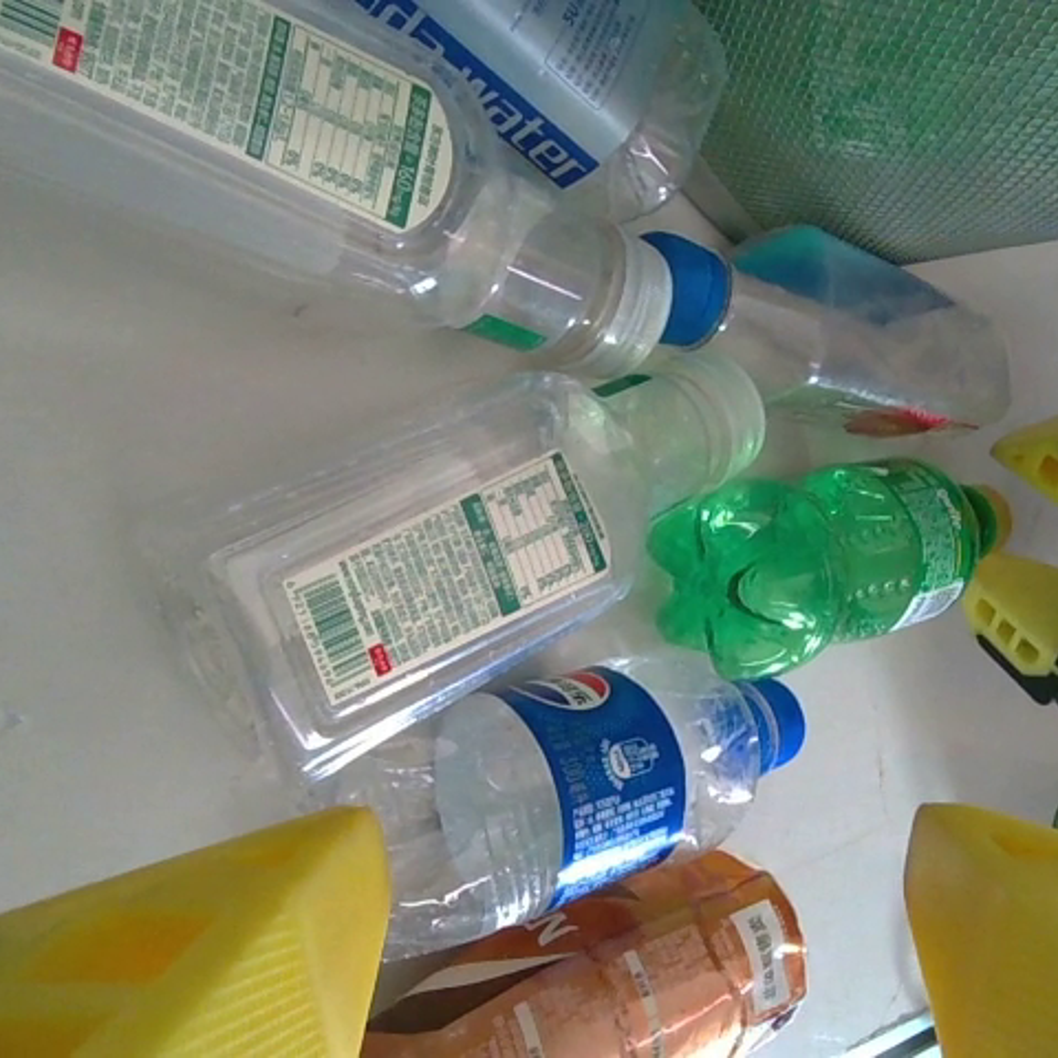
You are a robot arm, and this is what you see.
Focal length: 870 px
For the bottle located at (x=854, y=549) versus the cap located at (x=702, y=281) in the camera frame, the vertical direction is down.
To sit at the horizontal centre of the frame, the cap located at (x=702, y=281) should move left.
